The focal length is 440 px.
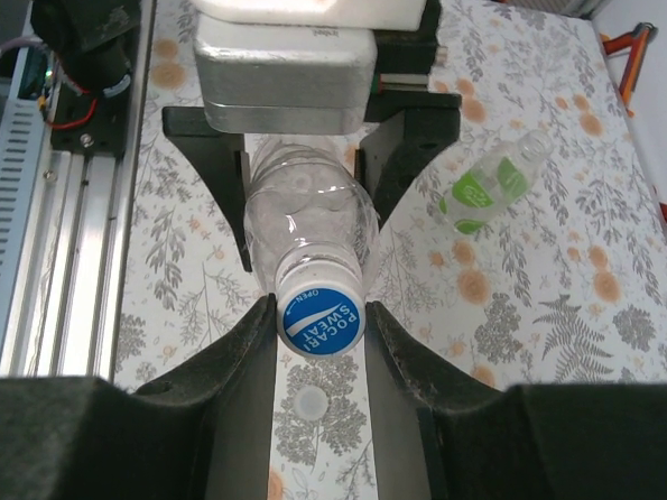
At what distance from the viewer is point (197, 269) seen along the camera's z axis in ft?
1.458

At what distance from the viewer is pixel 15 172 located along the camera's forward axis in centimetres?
43.3

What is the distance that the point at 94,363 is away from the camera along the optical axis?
15.39 inches

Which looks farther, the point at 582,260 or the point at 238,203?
the point at 582,260

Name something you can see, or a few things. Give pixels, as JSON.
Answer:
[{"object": "clear bottle", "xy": [303, 215]}]

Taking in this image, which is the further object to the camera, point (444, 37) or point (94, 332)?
point (444, 37)

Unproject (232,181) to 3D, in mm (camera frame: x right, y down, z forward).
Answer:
(-44, -30, 193)

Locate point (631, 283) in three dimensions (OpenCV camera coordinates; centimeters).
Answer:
(39.4, 4.4, 58.2)

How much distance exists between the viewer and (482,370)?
1.585 feet

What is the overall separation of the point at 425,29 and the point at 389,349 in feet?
0.250

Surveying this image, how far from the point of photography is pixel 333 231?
0.168m

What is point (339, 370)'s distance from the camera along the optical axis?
0.286 ft

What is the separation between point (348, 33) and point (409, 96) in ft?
0.211

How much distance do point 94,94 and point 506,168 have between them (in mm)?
435

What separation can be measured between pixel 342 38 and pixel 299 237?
8.0cm

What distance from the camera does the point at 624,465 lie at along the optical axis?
0.104 feet

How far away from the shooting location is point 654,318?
570mm
